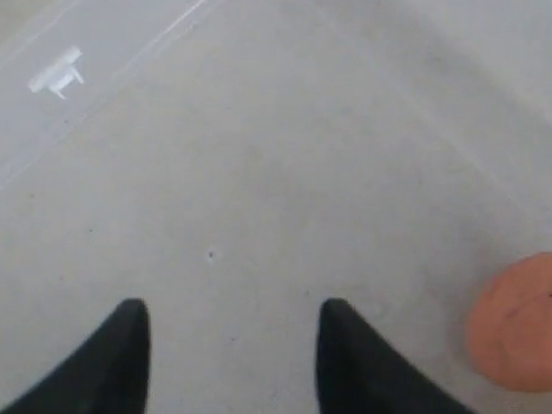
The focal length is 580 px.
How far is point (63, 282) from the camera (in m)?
0.277
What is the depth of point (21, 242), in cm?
28.7
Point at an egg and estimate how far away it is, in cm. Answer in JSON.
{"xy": [546, 320], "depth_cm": 19.1}
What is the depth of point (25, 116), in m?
0.301
